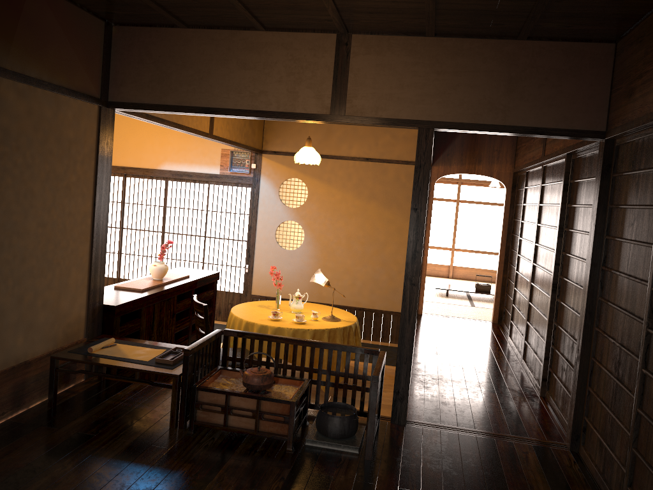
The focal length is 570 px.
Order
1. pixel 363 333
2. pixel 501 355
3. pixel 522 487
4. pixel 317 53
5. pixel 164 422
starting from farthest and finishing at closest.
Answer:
pixel 363 333 → pixel 501 355 → pixel 317 53 → pixel 164 422 → pixel 522 487

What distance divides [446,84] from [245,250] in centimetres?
669

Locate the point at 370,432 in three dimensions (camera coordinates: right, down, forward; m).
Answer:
(0.25, 1.18, 3.26)

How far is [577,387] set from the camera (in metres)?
3.62

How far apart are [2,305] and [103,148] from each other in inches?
53.1

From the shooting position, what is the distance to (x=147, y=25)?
4038 mm

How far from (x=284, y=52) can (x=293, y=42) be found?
9cm

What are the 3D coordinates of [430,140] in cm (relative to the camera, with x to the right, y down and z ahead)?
(68, -58, 372)

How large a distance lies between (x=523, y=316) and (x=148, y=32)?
4.35 m

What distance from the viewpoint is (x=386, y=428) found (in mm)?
3751

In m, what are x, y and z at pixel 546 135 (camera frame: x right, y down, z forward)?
(1.40, -0.59, 3.59)

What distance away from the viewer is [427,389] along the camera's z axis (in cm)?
461

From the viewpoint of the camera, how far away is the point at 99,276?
13.9 feet

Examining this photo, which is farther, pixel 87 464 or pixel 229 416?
pixel 229 416

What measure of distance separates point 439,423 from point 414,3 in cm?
273

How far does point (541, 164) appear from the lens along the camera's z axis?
18.3 feet

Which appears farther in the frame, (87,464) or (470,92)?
(470,92)

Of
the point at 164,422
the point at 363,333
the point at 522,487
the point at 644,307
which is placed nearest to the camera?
the point at 644,307

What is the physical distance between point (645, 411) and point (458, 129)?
6.35 feet

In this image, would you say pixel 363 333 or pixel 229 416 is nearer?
pixel 229 416

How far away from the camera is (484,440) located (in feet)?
12.1

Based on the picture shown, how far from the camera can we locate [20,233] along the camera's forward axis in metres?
3.38

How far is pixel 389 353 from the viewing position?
7193mm
